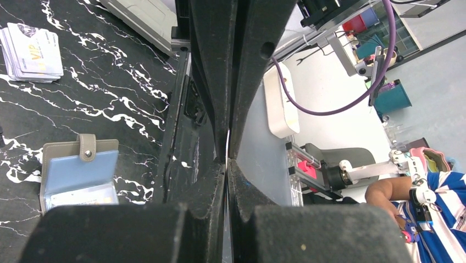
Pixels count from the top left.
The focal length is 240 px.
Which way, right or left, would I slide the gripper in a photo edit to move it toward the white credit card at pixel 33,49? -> left
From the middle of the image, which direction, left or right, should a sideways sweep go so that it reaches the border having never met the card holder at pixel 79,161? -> right
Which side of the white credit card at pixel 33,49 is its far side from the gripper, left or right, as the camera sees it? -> left
